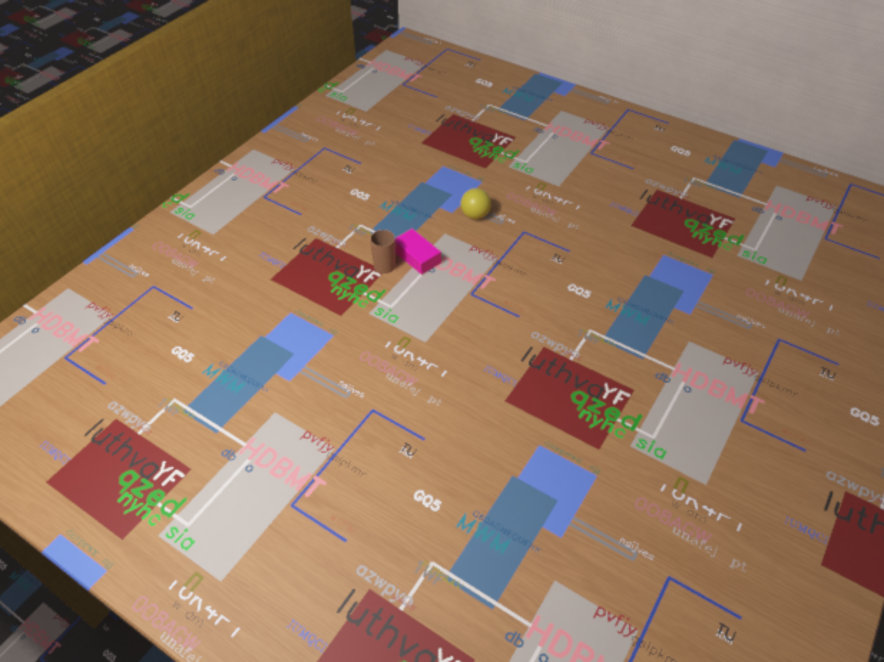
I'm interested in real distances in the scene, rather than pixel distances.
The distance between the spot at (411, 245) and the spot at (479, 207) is 11.5cm.
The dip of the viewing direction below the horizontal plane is 50°.
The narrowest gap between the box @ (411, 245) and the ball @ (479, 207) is 8.0cm.
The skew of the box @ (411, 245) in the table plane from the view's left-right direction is 49°.
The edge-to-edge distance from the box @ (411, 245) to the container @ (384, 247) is 1.1cm.
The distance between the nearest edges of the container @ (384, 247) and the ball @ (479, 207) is 12.5cm.
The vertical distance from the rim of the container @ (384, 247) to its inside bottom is 4.8cm.
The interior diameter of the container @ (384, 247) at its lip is 3.0cm.
